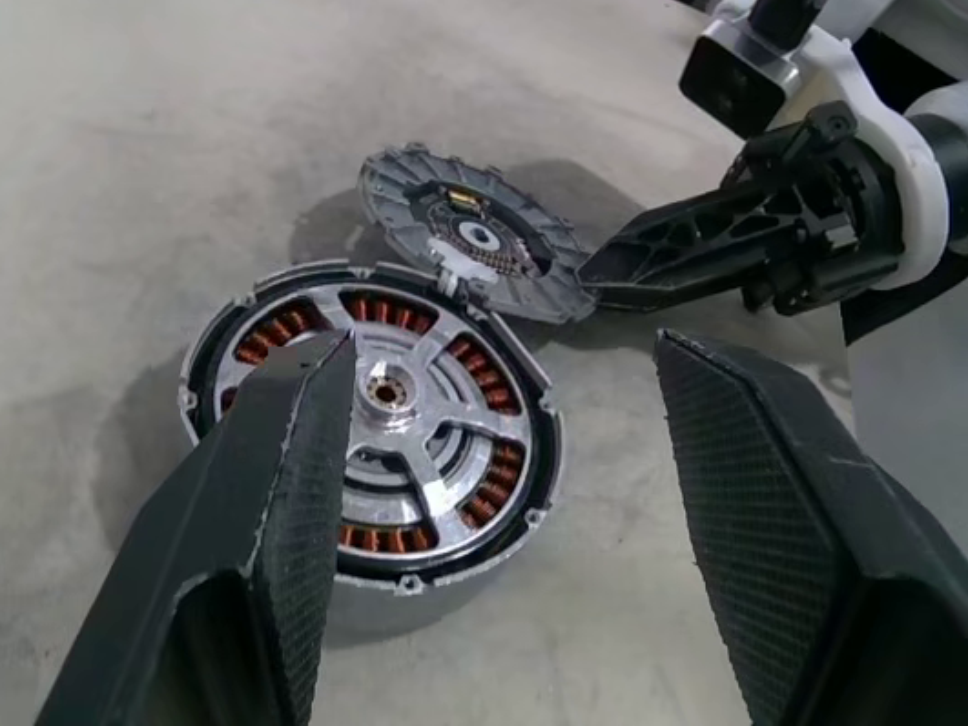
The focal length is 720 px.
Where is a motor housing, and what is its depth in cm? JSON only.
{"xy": [372, 442], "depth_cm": 14.5}
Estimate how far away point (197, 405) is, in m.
0.147
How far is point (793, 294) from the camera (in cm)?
23.3
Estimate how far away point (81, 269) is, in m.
0.171
